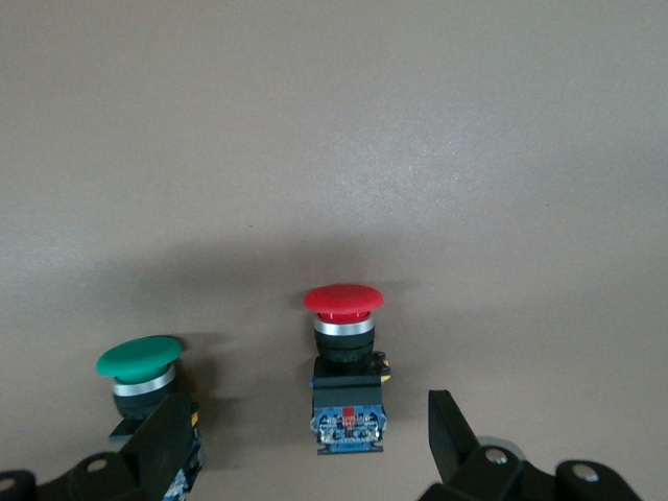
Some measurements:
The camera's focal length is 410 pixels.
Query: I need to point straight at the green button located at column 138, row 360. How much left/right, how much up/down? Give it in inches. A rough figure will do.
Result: 3 in left, then 0 in up
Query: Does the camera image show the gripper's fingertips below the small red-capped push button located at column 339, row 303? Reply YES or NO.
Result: YES
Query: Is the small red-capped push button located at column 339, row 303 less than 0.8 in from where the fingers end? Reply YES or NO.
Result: NO
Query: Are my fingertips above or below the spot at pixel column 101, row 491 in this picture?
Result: above
